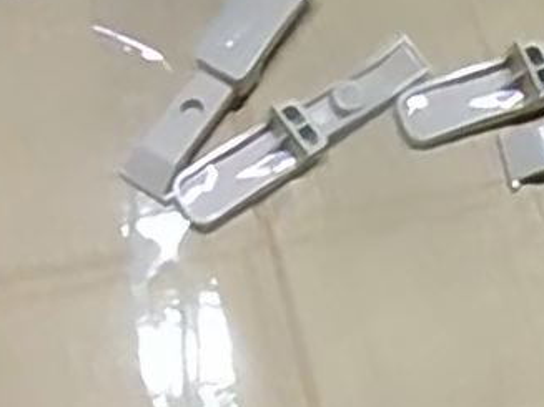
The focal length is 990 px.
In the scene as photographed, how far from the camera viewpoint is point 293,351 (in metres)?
0.33

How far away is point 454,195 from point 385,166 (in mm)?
26

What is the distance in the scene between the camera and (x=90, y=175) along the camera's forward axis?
34.6 cm

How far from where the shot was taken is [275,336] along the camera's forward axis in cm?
33.5

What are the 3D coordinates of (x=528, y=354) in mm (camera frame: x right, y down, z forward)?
(83, 49, 329)

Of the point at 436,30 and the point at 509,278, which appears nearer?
the point at 509,278

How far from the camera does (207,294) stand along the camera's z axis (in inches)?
13.30

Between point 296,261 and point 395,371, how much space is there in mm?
49

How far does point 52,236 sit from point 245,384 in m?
0.08

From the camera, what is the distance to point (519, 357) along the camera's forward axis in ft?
1.08

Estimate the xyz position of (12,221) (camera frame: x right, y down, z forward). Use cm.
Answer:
(-9.1, 0.6, 34.3)

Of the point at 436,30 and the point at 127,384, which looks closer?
the point at 127,384

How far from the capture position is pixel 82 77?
1.155 ft

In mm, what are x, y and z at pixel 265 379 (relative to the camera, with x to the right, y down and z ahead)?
(-2, 58, 331)

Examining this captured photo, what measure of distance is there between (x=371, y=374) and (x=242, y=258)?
58 mm

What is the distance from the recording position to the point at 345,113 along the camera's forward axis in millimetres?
345

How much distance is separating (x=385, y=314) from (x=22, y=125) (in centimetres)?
14.4

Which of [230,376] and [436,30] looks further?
[436,30]

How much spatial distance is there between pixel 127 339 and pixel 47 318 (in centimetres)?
2.9

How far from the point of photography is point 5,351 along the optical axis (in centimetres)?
33.1

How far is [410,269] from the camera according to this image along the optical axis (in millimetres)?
342
